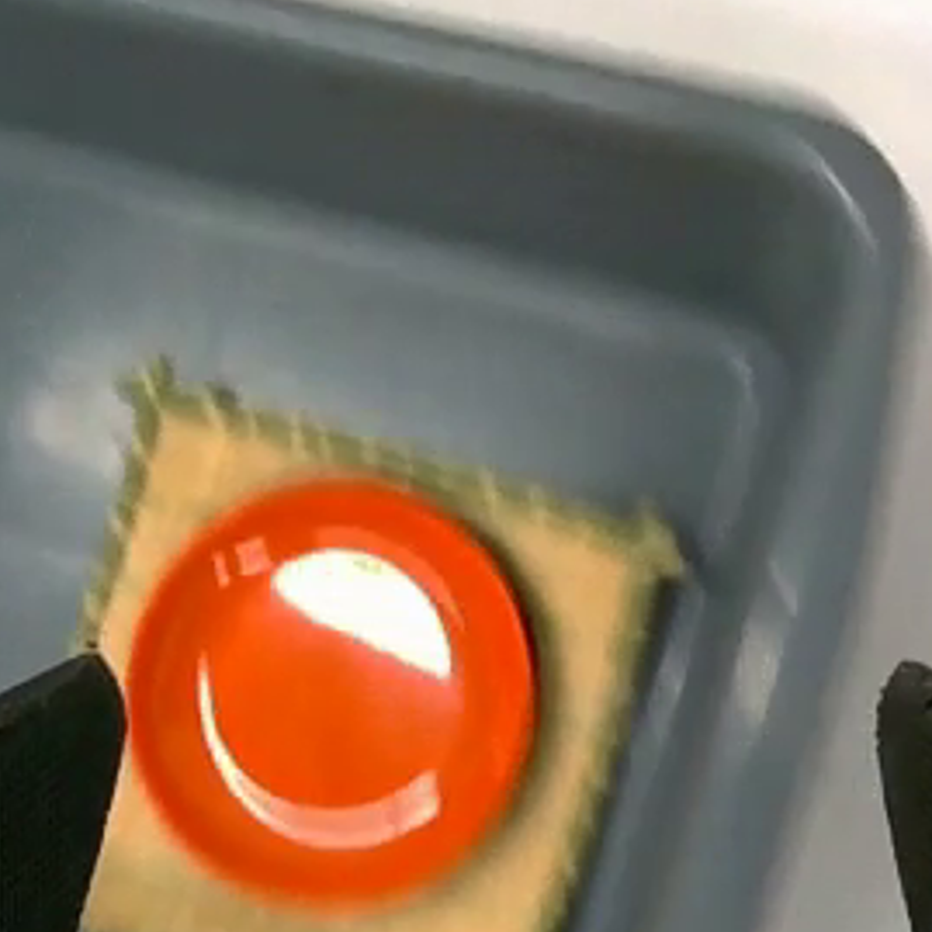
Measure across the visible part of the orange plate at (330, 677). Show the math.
Real size: about 15.0 cm
Opposite edges: (332, 479), (332, 902)
Size in pixels = 902 - 479 = 423 px
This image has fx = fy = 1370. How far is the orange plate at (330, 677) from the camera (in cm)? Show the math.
Depth = focal length * real size / size in pixels = 1370 * 15.0 / 423 = 48.6 cm
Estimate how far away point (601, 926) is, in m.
0.488
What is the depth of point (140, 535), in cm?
51.6
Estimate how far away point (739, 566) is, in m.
0.465
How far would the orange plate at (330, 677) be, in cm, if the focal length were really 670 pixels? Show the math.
Depth = focal length * real size / size in pixels = 670 * 15.0 / 423 = 23.8 cm
